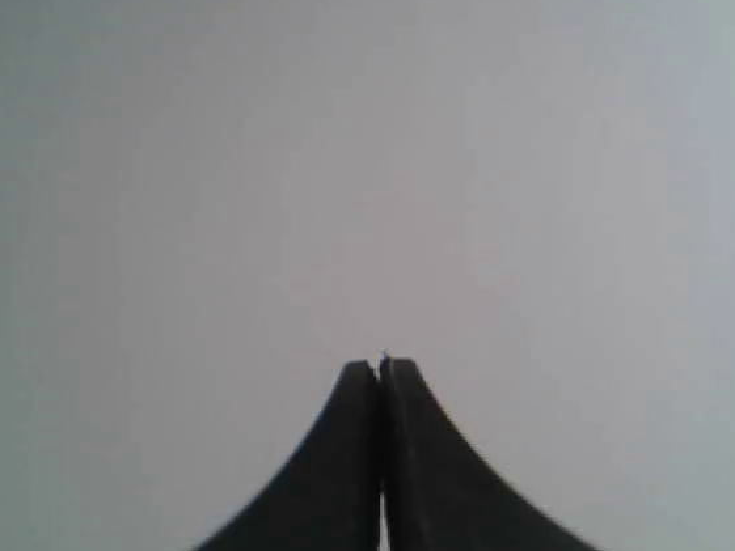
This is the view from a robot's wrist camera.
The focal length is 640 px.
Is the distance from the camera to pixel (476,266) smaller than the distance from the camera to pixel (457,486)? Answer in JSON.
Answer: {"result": false}
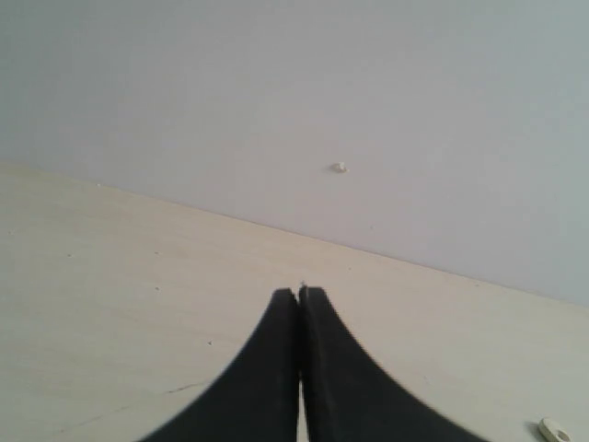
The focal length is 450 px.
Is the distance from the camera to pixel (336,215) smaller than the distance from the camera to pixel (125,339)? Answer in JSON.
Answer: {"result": false}
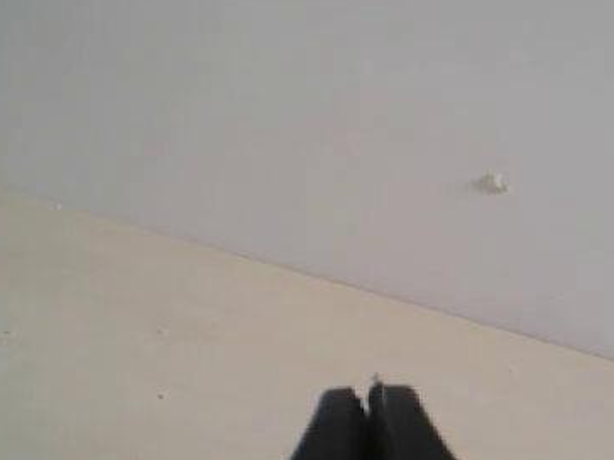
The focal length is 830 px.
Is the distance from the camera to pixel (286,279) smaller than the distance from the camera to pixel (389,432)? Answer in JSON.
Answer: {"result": false}
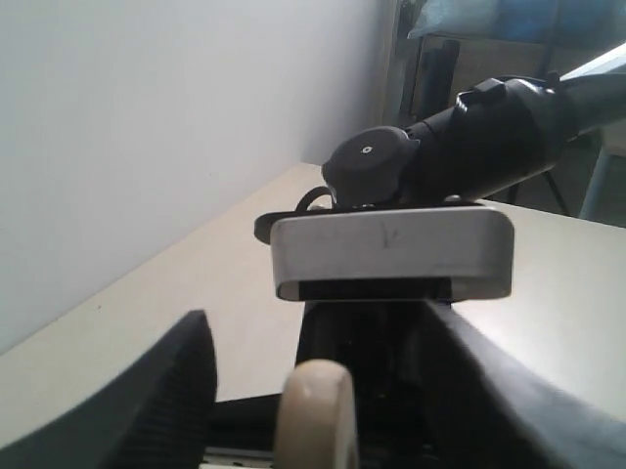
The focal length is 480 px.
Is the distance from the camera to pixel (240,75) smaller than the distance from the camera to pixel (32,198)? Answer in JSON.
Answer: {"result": false}
